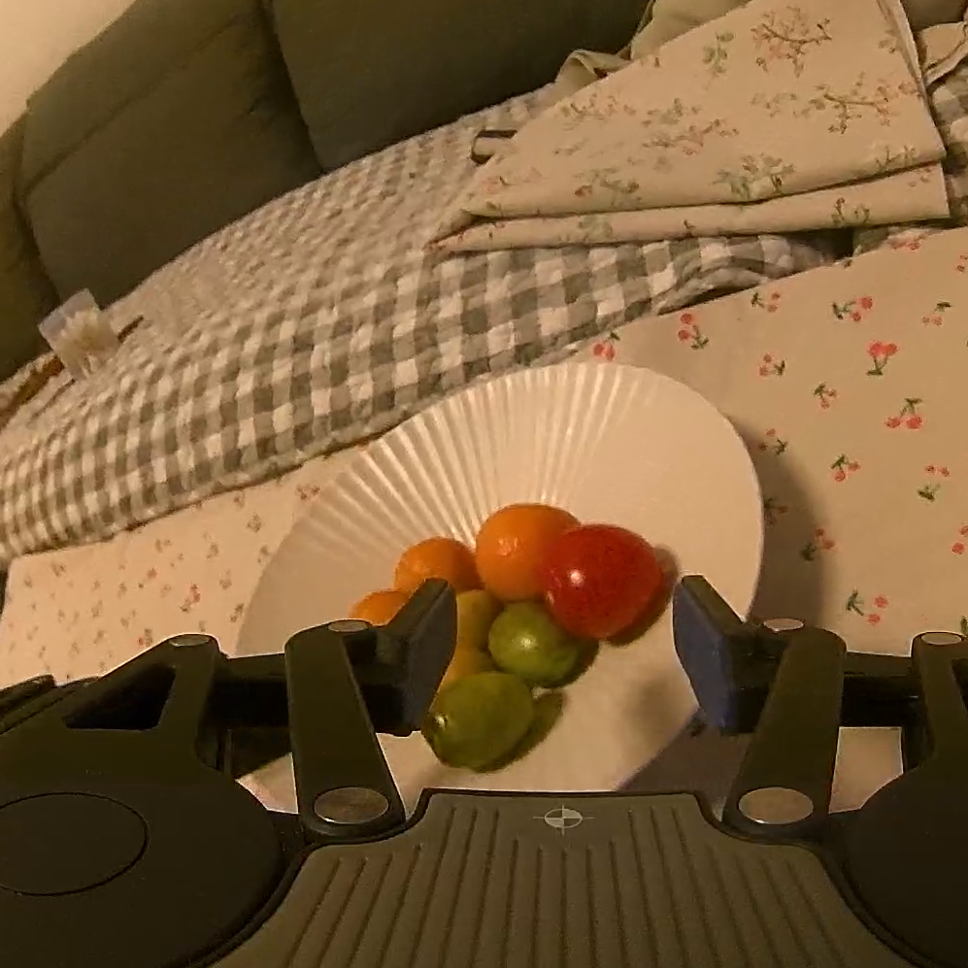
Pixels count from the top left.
Would you say the red fruit near column 599, row 574 is wider than 9 cm? Return a boolean.
=> False
